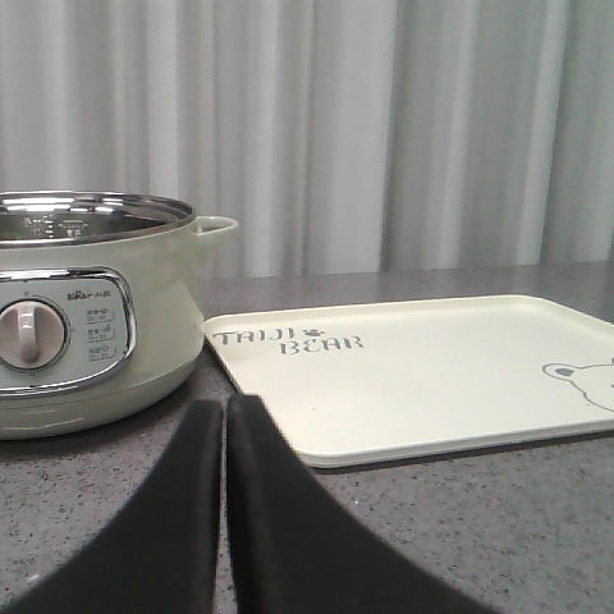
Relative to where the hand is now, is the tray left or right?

right

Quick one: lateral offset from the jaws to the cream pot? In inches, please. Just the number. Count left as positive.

4.1

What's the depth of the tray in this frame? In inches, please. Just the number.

19.1

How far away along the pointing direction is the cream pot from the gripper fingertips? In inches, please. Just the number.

8.6

